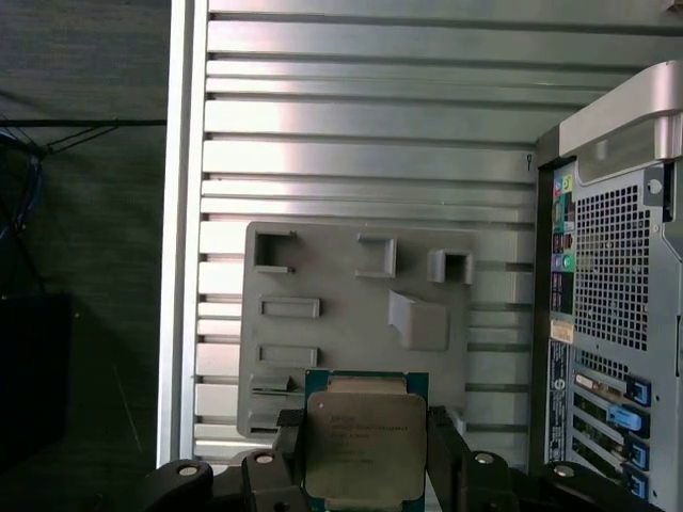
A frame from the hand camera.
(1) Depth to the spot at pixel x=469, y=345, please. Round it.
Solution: 16 inches or so.
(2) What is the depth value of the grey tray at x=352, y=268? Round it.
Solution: Looks like 16 inches.
